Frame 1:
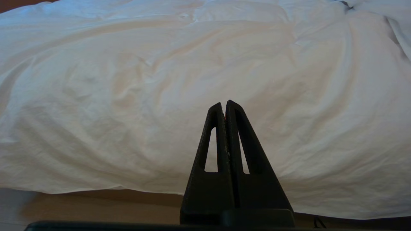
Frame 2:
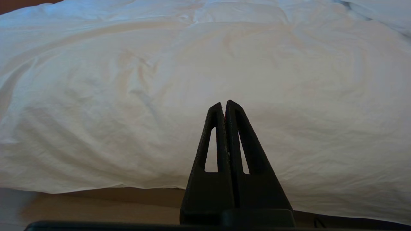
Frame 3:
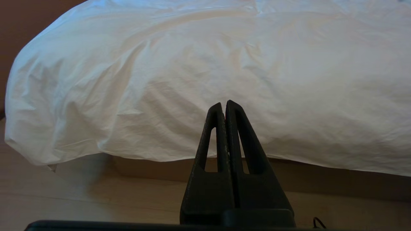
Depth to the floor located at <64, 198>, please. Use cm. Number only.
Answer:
83.7
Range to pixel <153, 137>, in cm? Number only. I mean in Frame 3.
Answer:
49.6
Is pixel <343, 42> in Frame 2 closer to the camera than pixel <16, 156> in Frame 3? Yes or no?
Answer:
yes
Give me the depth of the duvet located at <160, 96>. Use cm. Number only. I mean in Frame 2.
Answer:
38.5
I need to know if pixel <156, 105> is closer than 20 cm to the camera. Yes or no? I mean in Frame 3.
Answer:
no
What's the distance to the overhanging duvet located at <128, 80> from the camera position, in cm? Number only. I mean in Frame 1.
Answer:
40.2
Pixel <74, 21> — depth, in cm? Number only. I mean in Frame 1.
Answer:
62.8
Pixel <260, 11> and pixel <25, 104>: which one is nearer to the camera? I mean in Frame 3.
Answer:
pixel <25, 104>
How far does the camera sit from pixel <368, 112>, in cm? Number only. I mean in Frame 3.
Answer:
41.0
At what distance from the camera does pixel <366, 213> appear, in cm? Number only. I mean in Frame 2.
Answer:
39.8
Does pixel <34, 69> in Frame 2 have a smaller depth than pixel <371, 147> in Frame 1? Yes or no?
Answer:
no
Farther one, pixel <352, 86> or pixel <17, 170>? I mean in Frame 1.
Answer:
pixel <17, 170>
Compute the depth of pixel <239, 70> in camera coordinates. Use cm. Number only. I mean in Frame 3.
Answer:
45.2
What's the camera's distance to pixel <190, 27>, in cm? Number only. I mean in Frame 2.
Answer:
60.5
